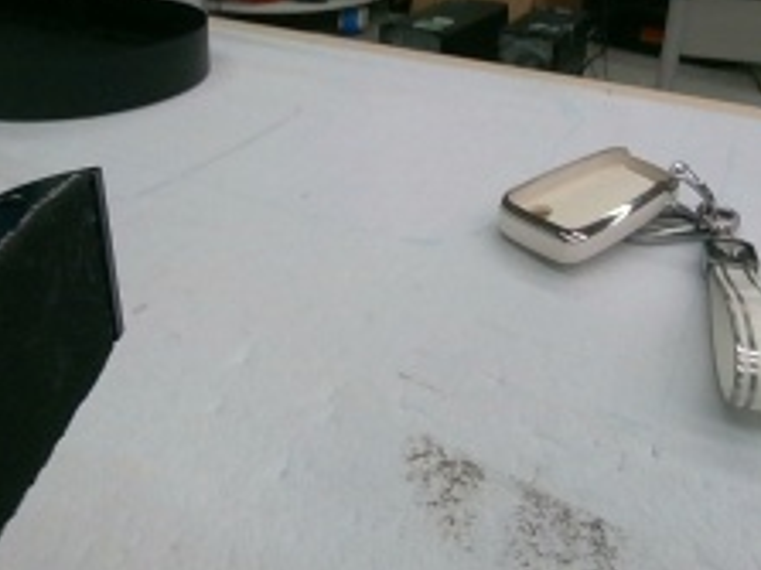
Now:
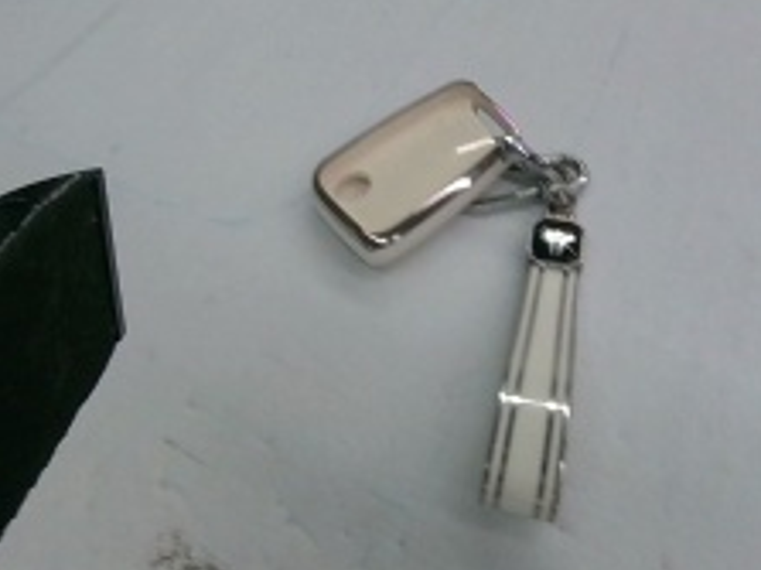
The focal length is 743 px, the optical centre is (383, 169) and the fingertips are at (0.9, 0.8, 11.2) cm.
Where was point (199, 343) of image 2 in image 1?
[414, 313]
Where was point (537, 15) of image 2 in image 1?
[653, 137]
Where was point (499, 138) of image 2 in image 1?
[662, 177]
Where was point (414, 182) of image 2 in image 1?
[592, 205]
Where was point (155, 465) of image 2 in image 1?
[393, 392]
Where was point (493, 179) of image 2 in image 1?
[657, 210]
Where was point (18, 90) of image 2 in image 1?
[210, 160]
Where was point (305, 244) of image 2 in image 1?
[495, 255]
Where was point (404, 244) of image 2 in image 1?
[593, 245]
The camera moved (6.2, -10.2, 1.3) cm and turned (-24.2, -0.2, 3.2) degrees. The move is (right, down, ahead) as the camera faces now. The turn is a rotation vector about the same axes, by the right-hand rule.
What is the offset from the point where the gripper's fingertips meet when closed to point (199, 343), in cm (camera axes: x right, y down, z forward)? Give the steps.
In image 1: (414, 313)
Lens distortion: small
Without the rotation = (414, 313) rotated by (24.2, 0.2, -3.2) degrees = (416, -8)
Disparity in y = -8 − 343 = -351 px
Pixels from centre = -8 − 169 = -177 px
Depth = (focal length × move down − pixels from centre × move ahead) / disparity = (743 × (-10.2) − (-177) × 1.3) / (-351) = (-7578.6 − (-230.1)) / (-351) = -7348.5 / (-351) = 20.9 cm
Right of the camera = (x − centre x) × depth / focal length = (199 − 383) × 20.9 / 743 = -5.2 cm
Down from the camera = (y − centre y) × depth / focal length = (343 − 169) × 20.9 / 743 = 4.9 cm
From the fingertips = (right, down, depth) − fingertips = (-5.2, 4.9, 20.9) − (0.9, 0.8, 11.2) = (-6.1, 4.1, 9.7) cm
Would the fingertips close on that exact spot? no
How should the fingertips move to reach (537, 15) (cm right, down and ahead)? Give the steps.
In image 1: (653, 137)
Lens distortion: small
Without the rotation = (653, 137) rotated by (24.2, 0.2, -3.2) degrees = (677, -222)
Disparity in y = -222 − 15 = -237 px
Pixels from centre = -222 − 169 = -391 px
Depth = (focal length × move down − pixels from centre × move ahead) / disparity = (743 × (-10.2) − (-391) × 1.3) / (-237) = (-7578.6 − (-508.3)) / (-237) = -7070.3 / (-237) = 29.8 cm
Right of the camera = (x − centre x) × depth / focal length = (537 − 383) × 29.8 / 743 = 6.2 cm
Down from the camera = (y − centre y) × depth / focal length = (15 − 169) × 29.8 / 743 = -6.2 cm
From the fingertips = (right, down, depth) − fingertips = (6.2, -6.2, 29.8) − (0.9, 0.8, 11.2) = (5.3, -7.0, 18.6) cm
Would the fingertips close on that exact spot? no
